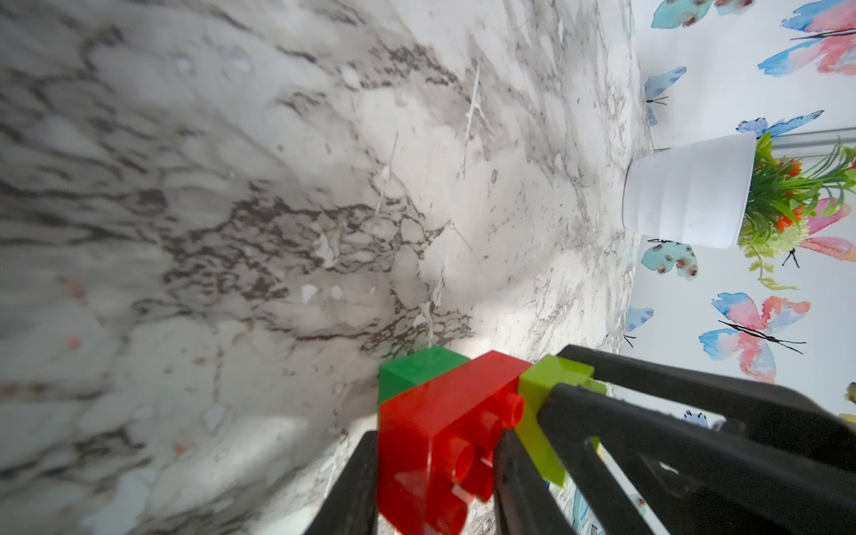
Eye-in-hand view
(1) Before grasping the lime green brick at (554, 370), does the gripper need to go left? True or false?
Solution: False.
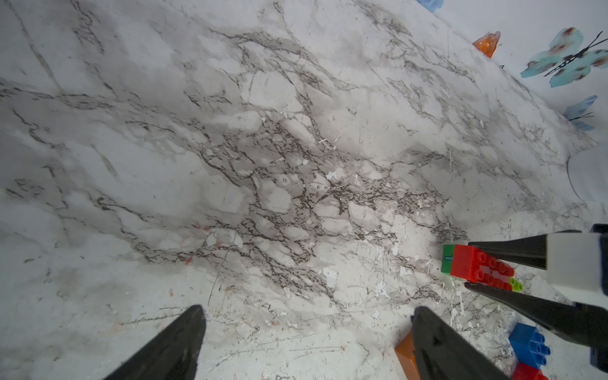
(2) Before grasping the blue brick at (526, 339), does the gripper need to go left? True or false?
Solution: False.
